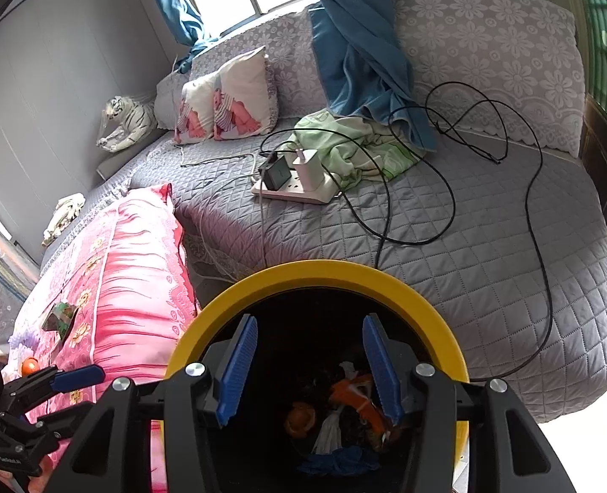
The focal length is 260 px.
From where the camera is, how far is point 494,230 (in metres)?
0.324

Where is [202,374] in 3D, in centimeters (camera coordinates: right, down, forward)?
(-3.3, 4.1, 7.2)

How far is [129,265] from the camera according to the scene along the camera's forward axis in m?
0.380

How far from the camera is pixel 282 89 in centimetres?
93.1

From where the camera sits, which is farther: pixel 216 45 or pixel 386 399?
pixel 216 45

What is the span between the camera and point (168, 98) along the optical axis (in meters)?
1.631

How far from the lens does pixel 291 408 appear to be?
366 millimetres

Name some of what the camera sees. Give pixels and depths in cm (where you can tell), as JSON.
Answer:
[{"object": "green wrapper", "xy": [59, 318]}, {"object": "orange peel", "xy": [300, 418], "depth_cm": 35.2}, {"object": "power strip", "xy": [294, 185], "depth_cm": 52.1}, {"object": "grey quilted bed", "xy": [480, 240], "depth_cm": 32.1}, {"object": "yellow-rimmed bin", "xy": [324, 272], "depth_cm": 25.0}, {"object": "pink floral quilt", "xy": [124, 274], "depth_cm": 35.7}]

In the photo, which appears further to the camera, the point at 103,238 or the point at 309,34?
the point at 309,34

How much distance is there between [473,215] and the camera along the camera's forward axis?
359 millimetres

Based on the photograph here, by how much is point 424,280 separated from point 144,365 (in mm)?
368

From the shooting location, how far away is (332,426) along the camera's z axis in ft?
1.072

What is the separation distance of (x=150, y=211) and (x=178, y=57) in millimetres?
2061

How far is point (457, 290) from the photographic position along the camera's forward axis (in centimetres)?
28.4

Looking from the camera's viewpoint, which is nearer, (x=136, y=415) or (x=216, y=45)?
(x=136, y=415)

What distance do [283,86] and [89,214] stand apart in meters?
1.384

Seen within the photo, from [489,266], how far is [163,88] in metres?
2.420

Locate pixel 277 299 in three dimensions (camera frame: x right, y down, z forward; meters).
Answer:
(-0.028, 0.055, 0.270)
